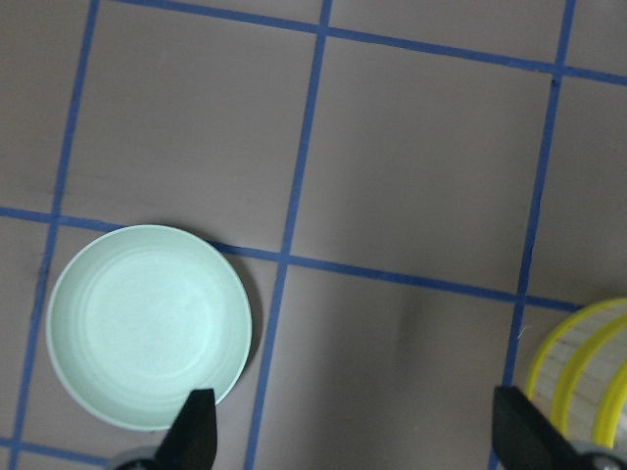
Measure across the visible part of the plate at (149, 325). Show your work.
Physical size ≈ 20.4 cm
Edge pixels: (55, 371), (239, 279)
Size in pixels = √((239 - 55)² + (371 - 279)²) = 206 px
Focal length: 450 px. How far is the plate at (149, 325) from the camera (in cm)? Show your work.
Distance = focal length × physical size / size in pixels = 450 × 20.4 / 206 = 44.6 cm
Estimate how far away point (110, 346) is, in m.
0.469
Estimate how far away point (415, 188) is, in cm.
47.1
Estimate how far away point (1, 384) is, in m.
0.474
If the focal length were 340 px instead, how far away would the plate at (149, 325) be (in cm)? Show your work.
Distance = focal length × physical size / size in pixels = 340 × 20.4 / 206 = 33.7 cm
